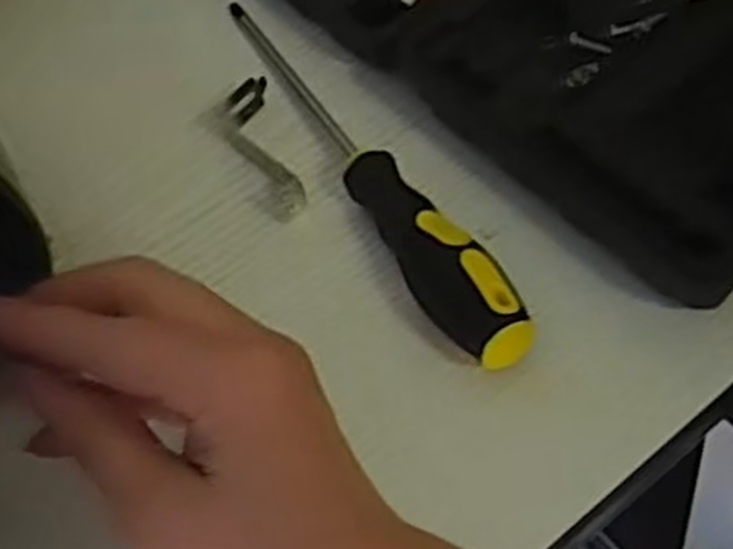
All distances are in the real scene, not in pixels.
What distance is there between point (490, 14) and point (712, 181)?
0.398 feet

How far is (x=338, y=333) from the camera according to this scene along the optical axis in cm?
38.8

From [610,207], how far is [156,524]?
209 mm

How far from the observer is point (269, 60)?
1.516ft

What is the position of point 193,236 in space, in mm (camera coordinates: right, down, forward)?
(-67, -14, 426)

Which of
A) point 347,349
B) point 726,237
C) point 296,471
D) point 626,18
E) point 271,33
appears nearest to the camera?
point 296,471

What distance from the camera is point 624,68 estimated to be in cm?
41.3

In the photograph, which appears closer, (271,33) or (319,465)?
(319,465)

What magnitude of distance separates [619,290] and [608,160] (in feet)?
0.17

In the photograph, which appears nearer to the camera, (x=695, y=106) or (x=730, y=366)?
(x=730, y=366)

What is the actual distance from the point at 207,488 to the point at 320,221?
181 mm

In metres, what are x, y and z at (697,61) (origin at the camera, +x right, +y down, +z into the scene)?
(0.133, -0.086, 0.405)

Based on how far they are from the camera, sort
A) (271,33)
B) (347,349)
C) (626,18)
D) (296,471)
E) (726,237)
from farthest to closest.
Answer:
1. (271,33)
2. (626,18)
3. (347,349)
4. (726,237)
5. (296,471)

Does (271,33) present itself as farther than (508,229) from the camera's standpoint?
Yes

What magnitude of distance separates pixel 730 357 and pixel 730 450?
0.565 feet

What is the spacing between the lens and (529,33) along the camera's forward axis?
420mm

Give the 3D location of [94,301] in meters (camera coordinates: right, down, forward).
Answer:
(-0.071, 0.008, 0.284)

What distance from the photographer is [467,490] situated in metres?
0.35

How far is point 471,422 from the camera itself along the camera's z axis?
366mm

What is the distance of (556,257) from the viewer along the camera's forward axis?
38.2 centimetres

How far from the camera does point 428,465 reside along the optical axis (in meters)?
0.36

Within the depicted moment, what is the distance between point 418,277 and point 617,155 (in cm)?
9.2

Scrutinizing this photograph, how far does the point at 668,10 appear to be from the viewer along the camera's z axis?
16.73 inches
